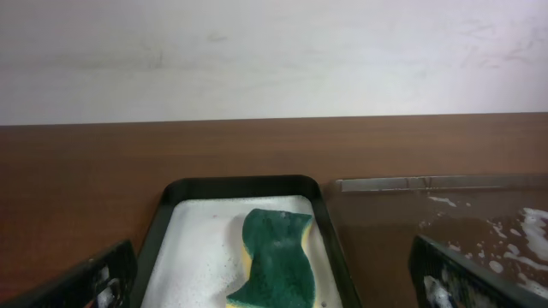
Input: Which way is the brown tray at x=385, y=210, left or right of the gripper jaws? Tell me briefly.
Output: The brown tray is positioned to the gripper's right.
Input: To aim at the green-and-yellow foam sponge, where should the TCP go, across and up or down? Answer in cm. Round it. Use a full sentence.
Output: In its own frame, the gripper should go toward the green-and-yellow foam sponge by 0cm right and 13cm down.
Input: How far should the end effector advance along its axis to be level with the brown tray? Answer in cm. Round it. Use a full sentence.
Output: Counting only the direction the gripper points, the brown tray is ahead of the jaw tips by 23cm.
Input: what's the forward distance to the green-and-yellow foam sponge from the fingertips along the gripper's axis
Answer in cm. Round it. Use a full sentence.
Output: For the fingertips to be even with the green-and-yellow foam sponge, the arm must advance 9cm.
